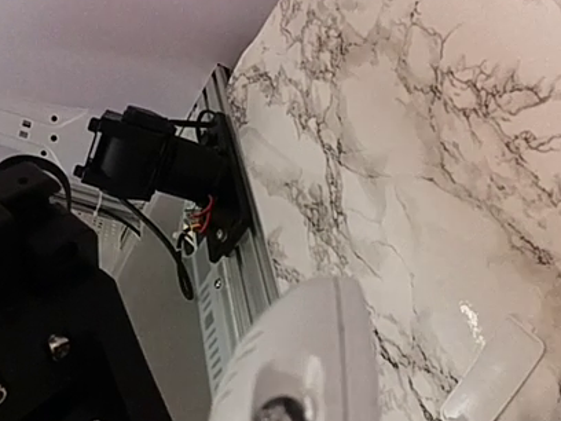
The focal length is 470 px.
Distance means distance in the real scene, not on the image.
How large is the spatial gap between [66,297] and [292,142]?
1.046ft

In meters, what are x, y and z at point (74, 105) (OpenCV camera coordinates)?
(-0.303, -0.160, 0.648)

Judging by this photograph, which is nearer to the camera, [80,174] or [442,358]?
[442,358]

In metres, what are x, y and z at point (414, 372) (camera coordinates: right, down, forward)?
(0.071, 0.084, 0.232)

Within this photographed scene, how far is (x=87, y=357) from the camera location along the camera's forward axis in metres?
0.112

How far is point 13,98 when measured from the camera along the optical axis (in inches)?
14.78

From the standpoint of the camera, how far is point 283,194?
39.9cm

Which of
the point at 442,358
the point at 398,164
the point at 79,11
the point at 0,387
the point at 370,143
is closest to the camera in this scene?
the point at 0,387

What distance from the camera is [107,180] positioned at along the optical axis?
42.4 centimetres

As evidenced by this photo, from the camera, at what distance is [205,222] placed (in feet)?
1.431

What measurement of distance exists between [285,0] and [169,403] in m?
0.475

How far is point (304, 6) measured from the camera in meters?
0.471

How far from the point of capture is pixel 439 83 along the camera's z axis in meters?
0.277

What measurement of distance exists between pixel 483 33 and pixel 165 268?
0.473m

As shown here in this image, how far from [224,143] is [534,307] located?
15.51 inches

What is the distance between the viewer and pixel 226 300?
432mm

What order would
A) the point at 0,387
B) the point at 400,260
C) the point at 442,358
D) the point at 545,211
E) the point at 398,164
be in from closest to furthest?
the point at 0,387, the point at 545,211, the point at 442,358, the point at 400,260, the point at 398,164

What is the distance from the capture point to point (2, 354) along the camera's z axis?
0.094 metres

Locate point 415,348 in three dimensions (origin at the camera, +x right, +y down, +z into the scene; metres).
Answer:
(0.072, 0.072, 0.237)

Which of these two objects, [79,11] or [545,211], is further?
[79,11]

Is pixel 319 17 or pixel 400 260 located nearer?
pixel 400 260

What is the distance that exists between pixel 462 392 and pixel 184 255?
1.309 ft

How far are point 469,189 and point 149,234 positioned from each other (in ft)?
1.841
